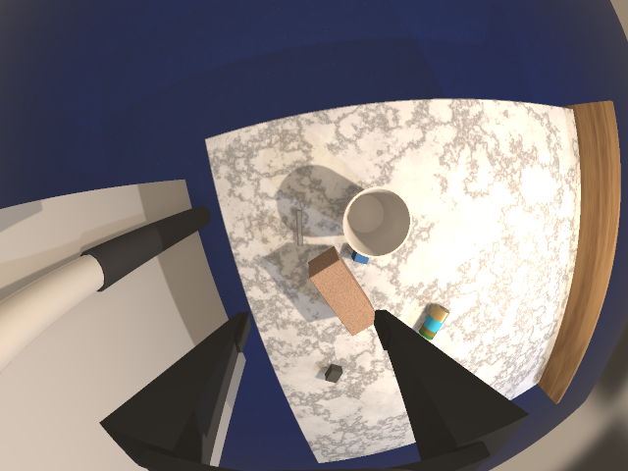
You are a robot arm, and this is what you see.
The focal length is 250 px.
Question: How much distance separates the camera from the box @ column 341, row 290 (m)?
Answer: 0.338 m

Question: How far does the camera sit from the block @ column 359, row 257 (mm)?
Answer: 372 mm

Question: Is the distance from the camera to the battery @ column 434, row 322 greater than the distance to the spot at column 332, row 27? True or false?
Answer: false

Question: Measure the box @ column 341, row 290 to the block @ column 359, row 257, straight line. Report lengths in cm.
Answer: 6.3 cm

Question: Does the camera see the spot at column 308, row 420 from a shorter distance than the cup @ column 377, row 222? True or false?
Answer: false

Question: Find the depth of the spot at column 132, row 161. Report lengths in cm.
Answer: 90.2 cm

